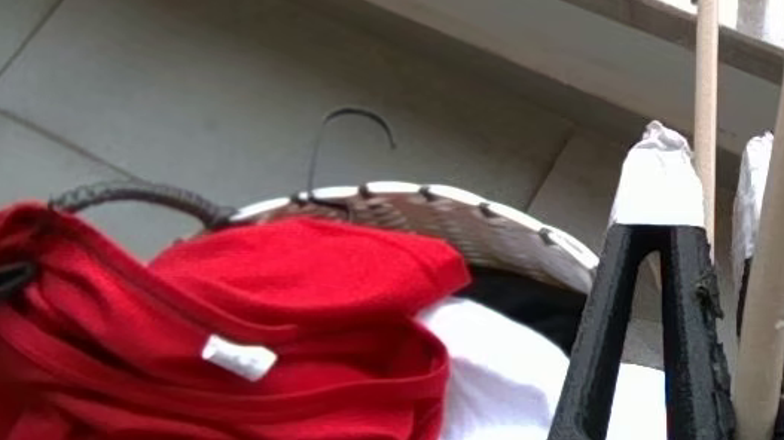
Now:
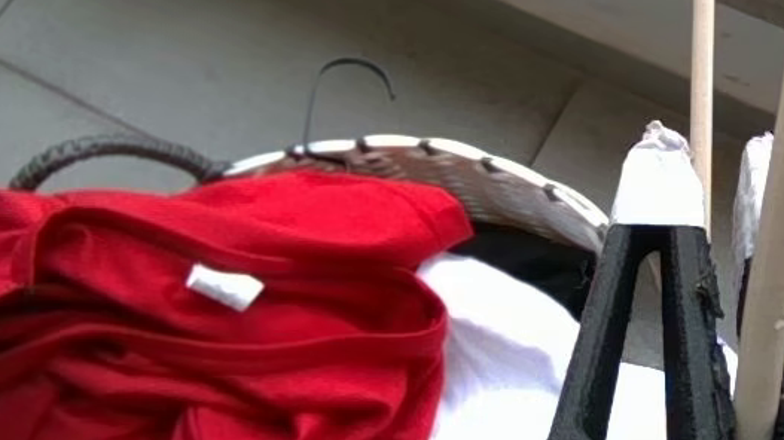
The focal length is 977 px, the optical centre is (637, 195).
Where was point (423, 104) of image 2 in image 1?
[421, 155]
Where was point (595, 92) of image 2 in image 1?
[587, 143]
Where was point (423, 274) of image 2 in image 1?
[423, 319]
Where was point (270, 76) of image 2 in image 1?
[270, 127]
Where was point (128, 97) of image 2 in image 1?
[131, 147]
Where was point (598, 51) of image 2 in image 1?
[591, 103]
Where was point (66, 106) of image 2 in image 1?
[69, 156]
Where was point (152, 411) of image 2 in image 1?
out of view
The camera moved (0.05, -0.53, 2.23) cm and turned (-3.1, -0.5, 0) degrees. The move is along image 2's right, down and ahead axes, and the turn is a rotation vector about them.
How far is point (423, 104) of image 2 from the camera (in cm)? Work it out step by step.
Match in image 1: (421, 155)
Lens distortion: small
With the camera's turn undone = (421, 155) rotated by (3.1, 0.5, 0) degrees = (429, 102)
Parallax in x = 429 - 423 = 6 px, too small to triangulate
Estimated depth: about 91.4 cm
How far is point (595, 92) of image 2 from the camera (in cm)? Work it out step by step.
Match in image 1: (587, 143)
Lens distortion: small
With the camera's turn undone = (587, 143) rotated by (3.1, 0.5, 0) degrees = (595, 90)
Parallax in y = 90 - 92 = -2 px, too small to triangulate
Estimated depth: about 89.9 cm
